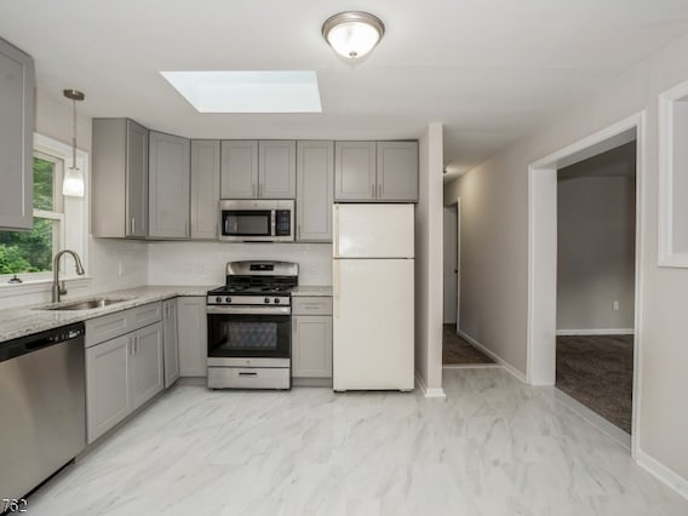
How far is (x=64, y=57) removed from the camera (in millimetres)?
2205

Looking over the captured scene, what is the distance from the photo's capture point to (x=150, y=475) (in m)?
2.16

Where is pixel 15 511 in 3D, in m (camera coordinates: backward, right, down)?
(-1.85, -1.59, 1.23)

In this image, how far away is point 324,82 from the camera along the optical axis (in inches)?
97.0

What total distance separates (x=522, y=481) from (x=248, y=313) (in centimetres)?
236

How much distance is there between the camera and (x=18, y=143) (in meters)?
2.12

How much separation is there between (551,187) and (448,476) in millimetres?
2652

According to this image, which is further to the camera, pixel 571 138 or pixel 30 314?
pixel 571 138

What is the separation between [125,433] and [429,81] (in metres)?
3.14

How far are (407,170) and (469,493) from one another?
2730 millimetres

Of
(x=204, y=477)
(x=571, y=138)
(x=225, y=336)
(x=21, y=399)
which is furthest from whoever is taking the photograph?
(x=225, y=336)

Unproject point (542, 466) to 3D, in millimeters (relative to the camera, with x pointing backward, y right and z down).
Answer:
(-2210, 1165, 1229)

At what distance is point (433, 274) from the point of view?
327cm

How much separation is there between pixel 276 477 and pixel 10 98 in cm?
254

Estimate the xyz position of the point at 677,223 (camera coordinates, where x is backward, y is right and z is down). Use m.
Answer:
(-1.99, 1.78, -0.18)

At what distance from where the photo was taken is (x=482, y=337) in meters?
4.73

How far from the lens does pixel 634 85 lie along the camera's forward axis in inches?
87.9

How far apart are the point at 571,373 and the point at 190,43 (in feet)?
14.0

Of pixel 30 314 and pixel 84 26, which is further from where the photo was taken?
pixel 30 314

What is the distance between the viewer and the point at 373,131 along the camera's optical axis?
11.3 ft

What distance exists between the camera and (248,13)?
70.2 inches

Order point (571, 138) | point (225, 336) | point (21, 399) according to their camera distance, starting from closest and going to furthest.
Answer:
point (21, 399), point (571, 138), point (225, 336)
